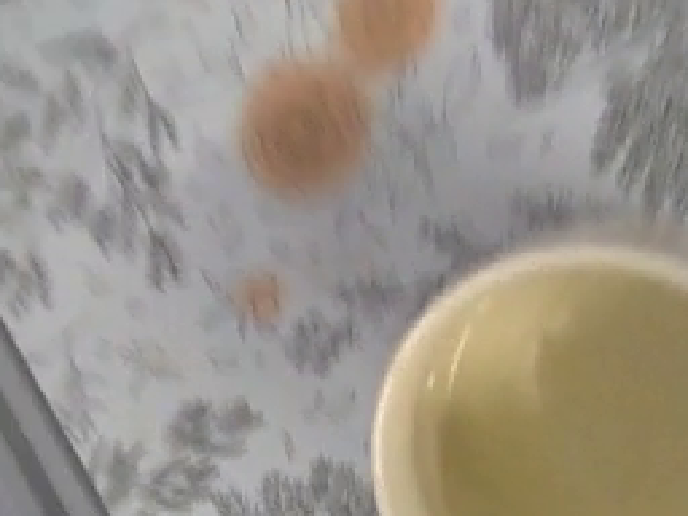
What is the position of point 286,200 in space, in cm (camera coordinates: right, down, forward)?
(-1.8, -1.7, 34.8)

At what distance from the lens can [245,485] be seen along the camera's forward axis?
1.161 ft

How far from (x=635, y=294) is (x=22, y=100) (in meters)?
0.210

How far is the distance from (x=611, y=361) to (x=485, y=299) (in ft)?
0.177

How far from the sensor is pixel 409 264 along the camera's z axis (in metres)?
0.337

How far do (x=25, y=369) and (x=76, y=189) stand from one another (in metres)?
0.064

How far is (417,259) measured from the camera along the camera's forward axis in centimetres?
33.6

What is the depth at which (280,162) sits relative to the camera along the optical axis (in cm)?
34.8

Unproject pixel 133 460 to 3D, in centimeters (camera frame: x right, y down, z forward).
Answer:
(-6.7, 6.4, 36.5)

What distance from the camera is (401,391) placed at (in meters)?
0.258

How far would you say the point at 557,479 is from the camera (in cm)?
32.2

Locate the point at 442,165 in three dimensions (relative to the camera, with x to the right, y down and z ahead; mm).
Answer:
(26, -26, 334)

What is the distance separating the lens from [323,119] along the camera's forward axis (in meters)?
0.343

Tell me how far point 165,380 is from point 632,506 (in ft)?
0.459

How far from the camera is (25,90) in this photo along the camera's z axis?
375 millimetres

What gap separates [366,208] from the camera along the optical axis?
34.0 centimetres
